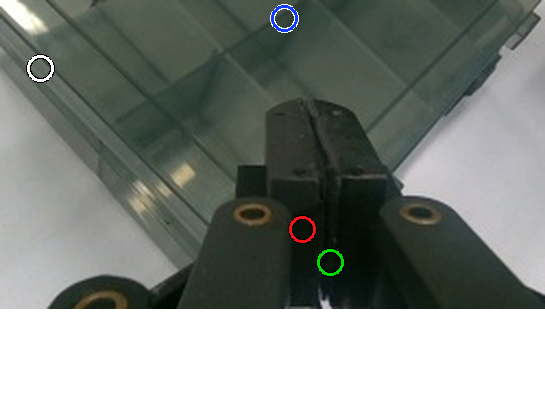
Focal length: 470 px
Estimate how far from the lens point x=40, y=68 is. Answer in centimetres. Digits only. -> 13.5
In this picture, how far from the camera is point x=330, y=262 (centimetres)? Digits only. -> 8.5
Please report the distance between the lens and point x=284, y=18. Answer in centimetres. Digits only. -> 18.1
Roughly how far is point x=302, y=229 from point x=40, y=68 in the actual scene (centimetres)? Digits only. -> 9.8
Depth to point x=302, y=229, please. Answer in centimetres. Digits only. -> 8.1
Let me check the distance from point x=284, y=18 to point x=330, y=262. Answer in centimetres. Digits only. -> 12.0
